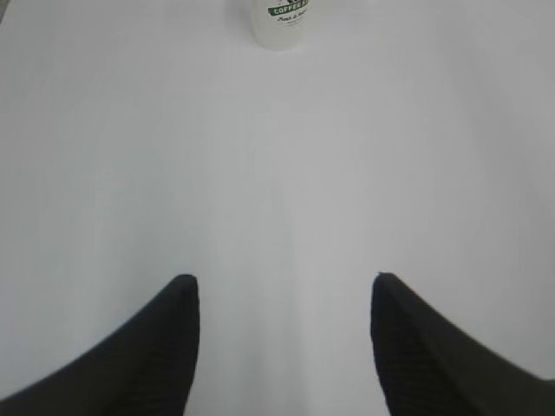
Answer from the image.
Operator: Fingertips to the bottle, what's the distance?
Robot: That's about 0.403 m.
